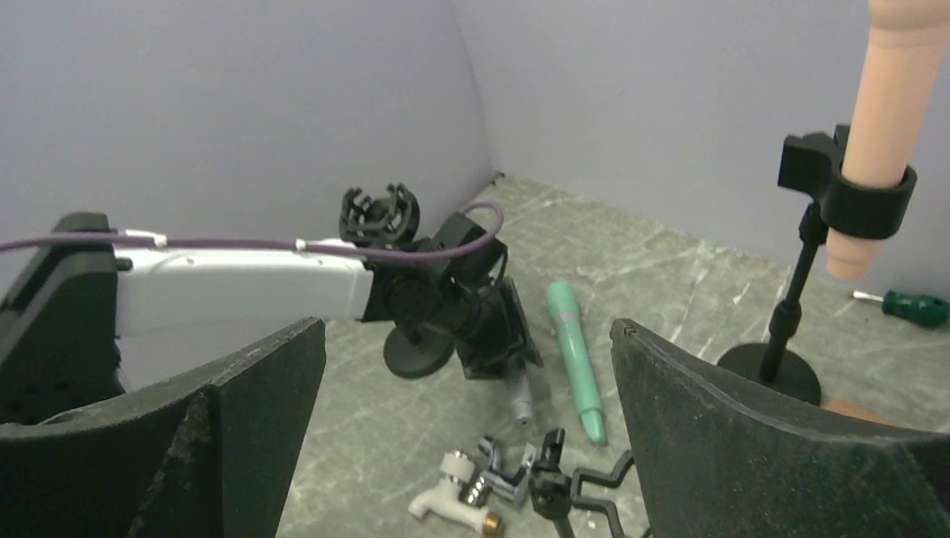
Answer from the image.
### To grab the black clip at pixel (868, 202), should the gripper head left or right in the camera's view?
Right.

### Scanning this image left to right, as in English, would you reach the black clip at pixel (868, 202) after or before the centre?
After.

### Ranking the objects by how close they appear to the image's bottom edge, closest first, does the microphone at pixel (885, 102) rank above the black clip at pixel (868, 202)?
No.

